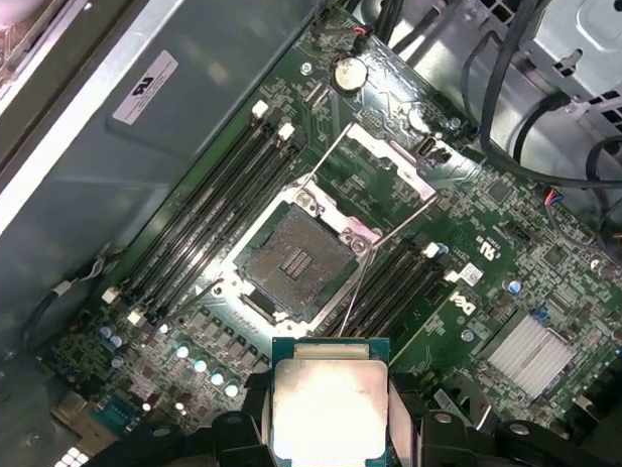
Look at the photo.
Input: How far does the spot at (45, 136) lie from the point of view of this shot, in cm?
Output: Estimated at 10.9 cm.
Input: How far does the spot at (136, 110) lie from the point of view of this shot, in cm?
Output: Estimated at 15.2 cm.
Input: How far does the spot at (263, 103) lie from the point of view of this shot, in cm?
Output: Estimated at 23.8 cm.
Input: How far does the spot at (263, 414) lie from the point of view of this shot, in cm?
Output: Estimated at 11.7 cm.
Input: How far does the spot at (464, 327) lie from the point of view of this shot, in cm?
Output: Estimated at 27.1 cm.
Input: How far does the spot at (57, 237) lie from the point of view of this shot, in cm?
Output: Estimated at 17.5 cm.
